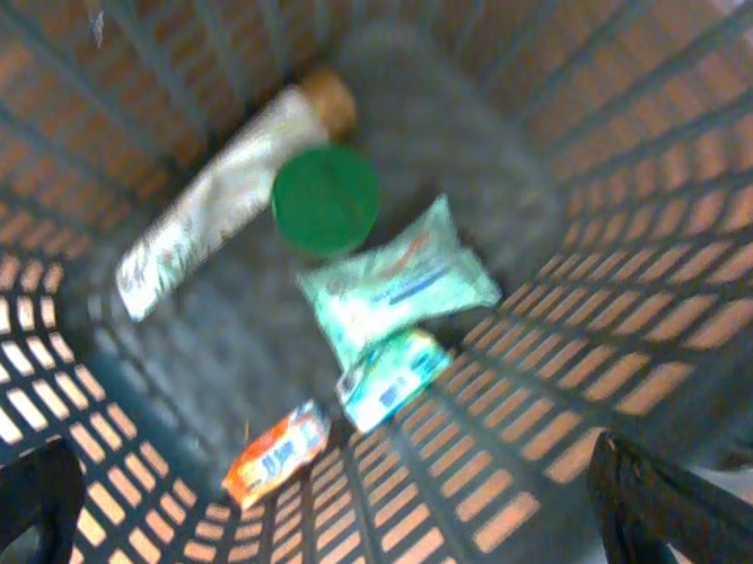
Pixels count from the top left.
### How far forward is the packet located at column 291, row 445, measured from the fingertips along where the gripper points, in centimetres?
18.3 centimetres

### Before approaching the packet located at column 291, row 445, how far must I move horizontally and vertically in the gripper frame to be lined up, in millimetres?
left 31 millimetres / down 170 millimetres

